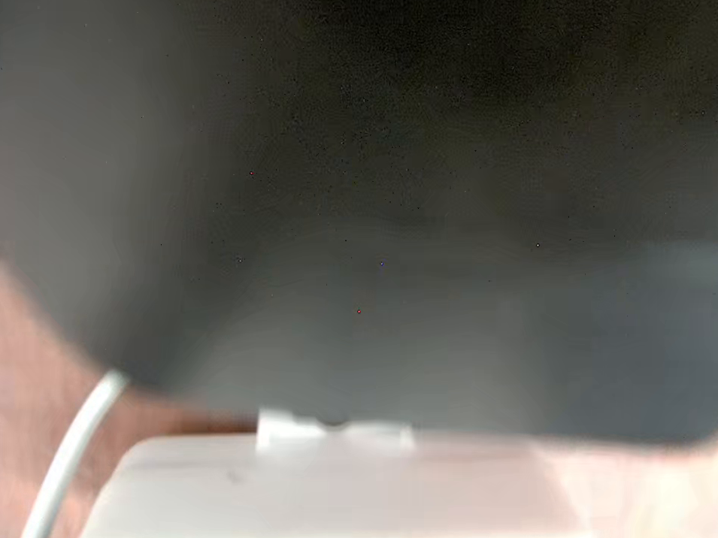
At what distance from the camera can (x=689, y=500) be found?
11.1 cm

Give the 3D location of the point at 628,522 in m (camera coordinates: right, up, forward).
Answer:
(0.057, -0.050, 0.112)

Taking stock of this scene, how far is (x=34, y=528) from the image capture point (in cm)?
10.0

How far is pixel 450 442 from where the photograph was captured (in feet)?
0.299

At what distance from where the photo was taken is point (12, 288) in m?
0.084

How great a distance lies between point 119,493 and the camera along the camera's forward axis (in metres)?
0.079

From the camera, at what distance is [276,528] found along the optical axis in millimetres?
79

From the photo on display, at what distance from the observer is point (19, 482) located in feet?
0.323

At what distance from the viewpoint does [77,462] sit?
9.7 cm

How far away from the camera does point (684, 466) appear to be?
108 millimetres

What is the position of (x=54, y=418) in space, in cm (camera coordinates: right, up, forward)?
(-5.7, -2.6, 9.4)
